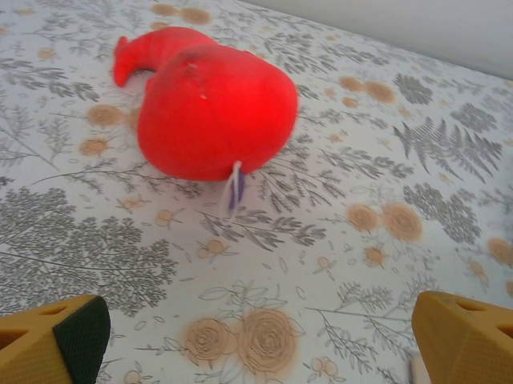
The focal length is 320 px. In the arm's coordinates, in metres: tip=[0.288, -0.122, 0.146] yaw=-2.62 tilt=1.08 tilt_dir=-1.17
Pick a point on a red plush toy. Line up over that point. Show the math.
Red plush toy: pixel (220, 108)
Spot straight below the gripper: (212, 367)
Gap right in the image ≈ -0.016 m (measured parallel to the ground, though from here the point appears right of the landing spot)
Gap up in the image ≈ 0.137 m
Image right, in the arm's axes = (cos(yaw), sin(yaw)) = (cos(-2.62), sin(-2.62)) = (-0.867, -0.498)
Image up, in the arm's axes = (-sin(yaw), cos(yaw)) = (0.498, -0.867)
Move = gap right * image right + gap up * image up = -0.016 * (-0.867, -0.498) + 0.137 * (0.498, -0.867) = (0.082, -0.111) m
Target = tip + move = (0.288, -0.122) + (0.082, -0.111) = (0.370, -0.233) m
Distance to move = sqrt(0.082^2 + (-0.111)^2) = 0.138 m
Already lined up (within 0.02 m)? 0.138 >= 0.02, so no
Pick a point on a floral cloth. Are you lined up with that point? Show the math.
Floral cloth: pixel (381, 206)
Spot straight below the gripper: (212, 367)
Gap right in the image ≈ 0.153 m
Gap up in the image ≈ 0.143 m
Image right, in the arm's axes = (cos(yaw), sin(yaw)) = (cos(-2.62), sin(-2.62)) = (-0.867, -0.498)
Image up, in the arm's axes = (-sin(yaw), cos(yaw)) = (0.498, -0.867)
Move = gap right * image right + gap up * image up = 0.153 * (-0.867, -0.498) + 0.143 * (0.498, -0.867) = (-0.061, -0.200) m
Target = tip + move = (0.288, -0.122) + (-0.061, -0.200) = (0.227, -0.322) m
Distance to move = sqrt((-0.061)^2 + (-0.200)^2) = 0.209 m
Lined up (within 0.02 m)? 0.209 >= 0.02, so no
